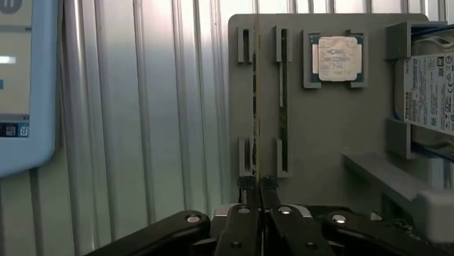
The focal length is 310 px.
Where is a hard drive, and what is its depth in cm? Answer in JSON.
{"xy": [438, 96], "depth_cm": 24.2}
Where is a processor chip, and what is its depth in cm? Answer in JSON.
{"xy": [335, 59], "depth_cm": 29.8}
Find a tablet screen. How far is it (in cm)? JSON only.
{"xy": [19, 47], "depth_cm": 28.1}
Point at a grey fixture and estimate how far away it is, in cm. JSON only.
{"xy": [325, 133], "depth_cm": 31.3}
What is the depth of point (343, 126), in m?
0.31
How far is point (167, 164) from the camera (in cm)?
31.7
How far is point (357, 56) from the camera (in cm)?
29.9
